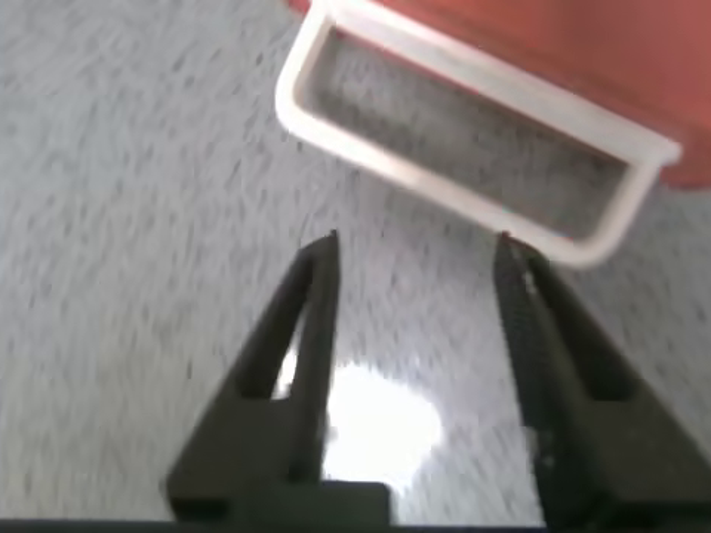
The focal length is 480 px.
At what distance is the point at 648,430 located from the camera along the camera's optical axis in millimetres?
61

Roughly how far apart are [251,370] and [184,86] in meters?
0.215

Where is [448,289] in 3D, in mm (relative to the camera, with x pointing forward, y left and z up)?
(233, -45, -11)

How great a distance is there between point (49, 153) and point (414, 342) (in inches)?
8.52

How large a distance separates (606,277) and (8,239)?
312 mm

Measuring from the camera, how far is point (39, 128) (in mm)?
263

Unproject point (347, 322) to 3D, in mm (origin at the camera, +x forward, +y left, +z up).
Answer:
(242, 4, -28)

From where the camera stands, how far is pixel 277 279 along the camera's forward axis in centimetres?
24.7

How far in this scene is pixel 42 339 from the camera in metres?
0.269

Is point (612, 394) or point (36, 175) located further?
point (36, 175)

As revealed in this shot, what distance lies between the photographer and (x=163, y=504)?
26.3 centimetres

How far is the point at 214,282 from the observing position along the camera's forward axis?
252mm

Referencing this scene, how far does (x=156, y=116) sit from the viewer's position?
25.2 cm

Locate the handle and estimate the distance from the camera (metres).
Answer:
(427, 175), 0.190 metres

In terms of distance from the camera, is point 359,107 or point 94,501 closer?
point 359,107

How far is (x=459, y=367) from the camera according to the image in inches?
9.21

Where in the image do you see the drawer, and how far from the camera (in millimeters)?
[621,59], 144 millimeters

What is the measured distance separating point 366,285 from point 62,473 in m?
0.201
